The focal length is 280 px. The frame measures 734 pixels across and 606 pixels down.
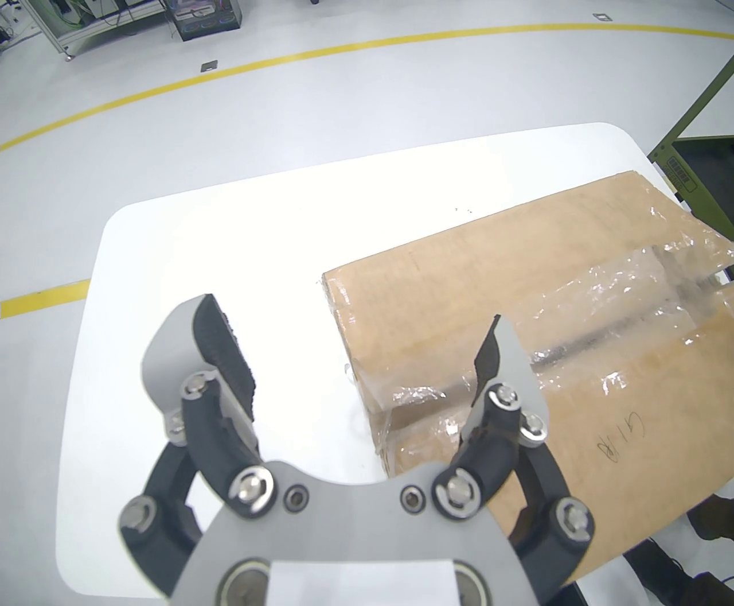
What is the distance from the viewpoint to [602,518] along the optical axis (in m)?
0.146

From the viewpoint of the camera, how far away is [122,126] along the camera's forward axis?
1520mm

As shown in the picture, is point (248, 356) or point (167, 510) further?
point (248, 356)

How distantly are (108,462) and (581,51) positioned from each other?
2820 millimetres

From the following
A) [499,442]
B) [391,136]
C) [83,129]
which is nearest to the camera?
[499,442]

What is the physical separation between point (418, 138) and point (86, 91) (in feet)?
7.704

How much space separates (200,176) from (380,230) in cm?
132.5

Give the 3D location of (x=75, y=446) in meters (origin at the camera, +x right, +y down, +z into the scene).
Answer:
(-0.384, 0.192, 0.341)

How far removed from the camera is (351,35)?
1701 mm

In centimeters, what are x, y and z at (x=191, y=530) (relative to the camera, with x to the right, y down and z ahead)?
(-4.4, 6.0, 6.9)

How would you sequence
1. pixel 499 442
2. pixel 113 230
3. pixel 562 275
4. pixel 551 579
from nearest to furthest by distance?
pixel 551 579, pixel 499 442, pixel 562 275, pixel 113 230

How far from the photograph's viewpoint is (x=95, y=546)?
295mm

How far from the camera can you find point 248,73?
161.4 centimetres

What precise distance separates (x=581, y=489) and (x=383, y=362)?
0.140 meters

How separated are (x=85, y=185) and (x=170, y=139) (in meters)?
0.513

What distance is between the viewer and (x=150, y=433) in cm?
34.2

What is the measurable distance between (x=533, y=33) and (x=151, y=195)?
2.553 m

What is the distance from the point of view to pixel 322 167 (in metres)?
0.481

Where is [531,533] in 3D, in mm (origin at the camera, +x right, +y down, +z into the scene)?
(44, 57, 64)

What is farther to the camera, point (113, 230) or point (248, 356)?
point (113, 230)

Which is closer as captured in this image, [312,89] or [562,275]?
[562,275]

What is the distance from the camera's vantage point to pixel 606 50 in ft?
5.091

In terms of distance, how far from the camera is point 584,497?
0.150m
